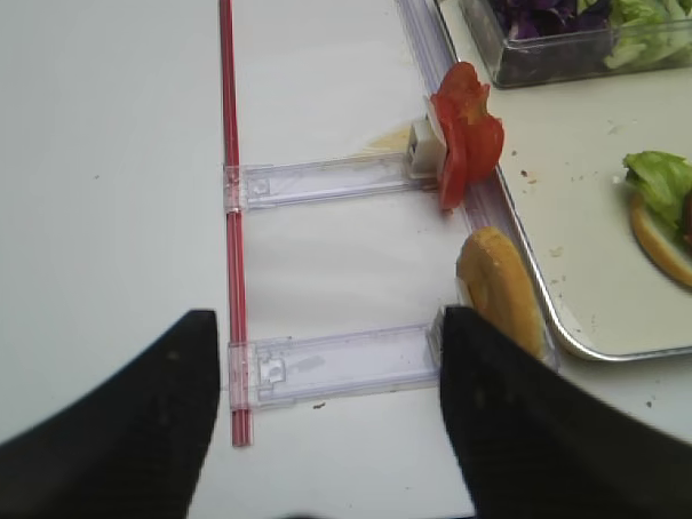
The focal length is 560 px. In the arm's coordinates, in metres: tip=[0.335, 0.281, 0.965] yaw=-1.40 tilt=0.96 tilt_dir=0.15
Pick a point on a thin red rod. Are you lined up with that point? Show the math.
Thin red rod: at (231, 234)
Spot straight below the gripper: (320, 491)
Gap right in the picture ≈ -0.060 m
Gap up in the picture ≈ 0.160 m
Picture right, in the arm's axes = (cos(yaw), sin(yaw)) = (cos(-1.40), sin(-1.40)) = (0.170, -0.985)
Picture up, in the arm's axes = (-sin(yaw), cos(yaw)) = (0.985, 0.170)
Move = gap right * picture right + gap up * picture up = -0.060 * (0.170, -0.985) + 0.160 * (0.985, 0.170) = (0.147, 0.086) m
New position = tip + move = (0.335, 0.281) + (0.147, 0.086) = (0.482, 0.367) m
Distance to move = sqrt(0.147^2 + 0.086^2) = 0.170 m
Lined up (within 0.02 m)? 0.170 >= 0.02, so no
